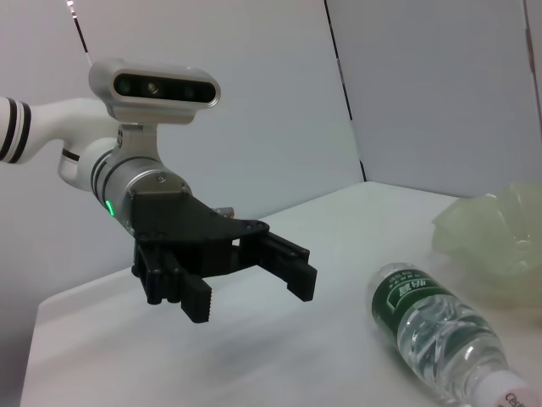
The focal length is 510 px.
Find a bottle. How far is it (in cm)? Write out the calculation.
Position in the image: (432, 335)
Edges: (414, 373), (484, 318)
Apparent size = √((484 − 414)² + (373 − 318)²) = 89 px
Physical size ≈ 5.9 cm
Distance from the camera = focal length × physical size ÷ apparent size = 510 × 5.9 ÷ 89 = 33.8 cm
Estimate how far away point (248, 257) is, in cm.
38.4
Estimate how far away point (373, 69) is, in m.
0.834
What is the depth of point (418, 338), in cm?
34.4
